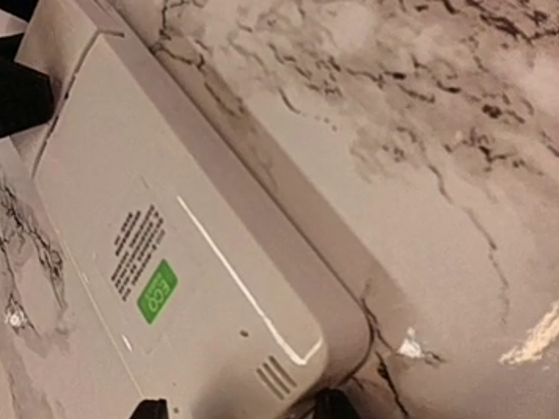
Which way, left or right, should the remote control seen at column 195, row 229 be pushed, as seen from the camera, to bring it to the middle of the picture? right
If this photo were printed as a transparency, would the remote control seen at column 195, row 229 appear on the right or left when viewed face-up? left
